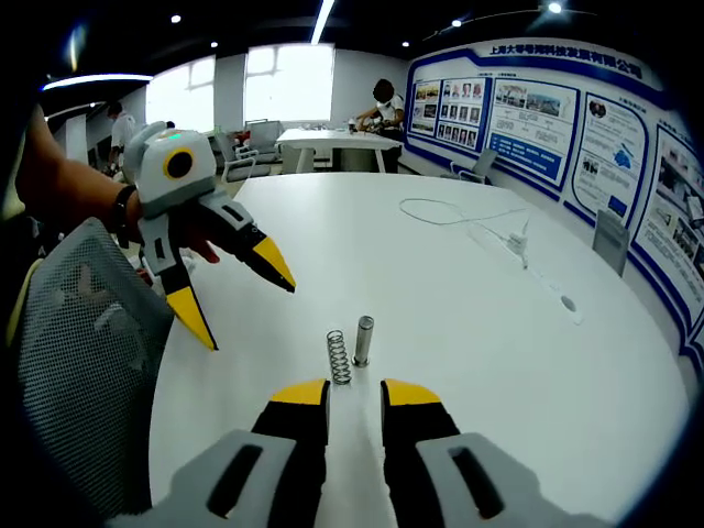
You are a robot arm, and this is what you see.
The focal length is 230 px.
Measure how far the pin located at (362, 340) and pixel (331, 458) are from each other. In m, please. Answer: Approximately 0.10 m.
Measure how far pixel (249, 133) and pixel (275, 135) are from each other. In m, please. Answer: Approximately 0.91 m.
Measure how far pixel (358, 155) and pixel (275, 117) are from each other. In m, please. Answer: Approximately 2.24 m.
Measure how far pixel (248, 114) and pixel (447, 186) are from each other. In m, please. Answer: Approximately 4.23 m.
